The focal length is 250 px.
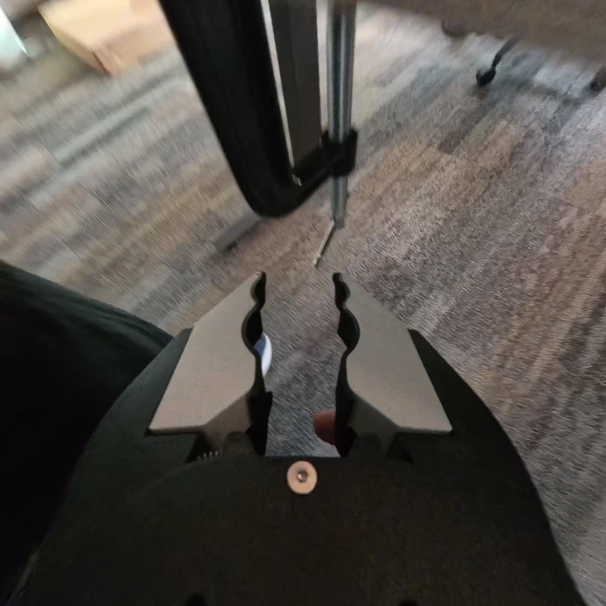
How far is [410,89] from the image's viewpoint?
1126 millimetres

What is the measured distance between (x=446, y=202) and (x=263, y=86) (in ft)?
3.15

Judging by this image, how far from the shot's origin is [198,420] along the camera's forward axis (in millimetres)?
64

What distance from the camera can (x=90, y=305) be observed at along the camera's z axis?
0.30 meters

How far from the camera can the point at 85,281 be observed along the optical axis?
920mm

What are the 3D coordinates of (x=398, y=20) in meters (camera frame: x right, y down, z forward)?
(0.514, -1.526, 1.373)

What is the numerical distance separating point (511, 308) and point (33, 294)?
94.1 centimetres

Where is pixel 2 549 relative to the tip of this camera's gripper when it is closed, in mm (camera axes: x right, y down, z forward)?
(-190, 171, 9)

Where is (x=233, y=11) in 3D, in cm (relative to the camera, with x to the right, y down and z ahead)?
(-1.9, -8.0, 6.9)

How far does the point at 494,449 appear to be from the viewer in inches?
2.37

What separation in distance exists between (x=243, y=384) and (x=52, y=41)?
3.13m

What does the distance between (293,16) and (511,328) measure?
35.91 inches

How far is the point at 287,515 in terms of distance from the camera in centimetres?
4.5

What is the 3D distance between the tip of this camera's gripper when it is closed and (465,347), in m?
0.69

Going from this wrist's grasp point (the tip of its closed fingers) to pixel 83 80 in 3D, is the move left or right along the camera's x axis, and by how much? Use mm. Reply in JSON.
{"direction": "left", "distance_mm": 1317}

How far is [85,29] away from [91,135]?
0.81m

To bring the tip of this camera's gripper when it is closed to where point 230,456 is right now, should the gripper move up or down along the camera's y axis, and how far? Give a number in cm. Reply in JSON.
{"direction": "down", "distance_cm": 4.8}

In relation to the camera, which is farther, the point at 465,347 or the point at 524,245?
the point at 524,245

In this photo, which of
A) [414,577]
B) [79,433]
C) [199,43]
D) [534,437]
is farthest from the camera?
[534,437]

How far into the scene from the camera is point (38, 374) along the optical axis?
7.71 inches

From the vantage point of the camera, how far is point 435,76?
1138 mm

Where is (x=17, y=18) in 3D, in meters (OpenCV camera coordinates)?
(-2.248, -2.238, 2.002)

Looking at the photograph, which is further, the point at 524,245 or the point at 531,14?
the point at 524,245

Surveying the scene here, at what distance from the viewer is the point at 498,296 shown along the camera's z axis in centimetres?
71.5

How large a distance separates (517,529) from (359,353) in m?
0.05

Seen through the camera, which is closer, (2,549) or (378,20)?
(2,549)

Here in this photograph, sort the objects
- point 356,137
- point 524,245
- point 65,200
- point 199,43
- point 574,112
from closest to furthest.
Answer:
1. point 199,43
2. point 356,137
3. point 524,245
4. point 574,112
5. point 65,200
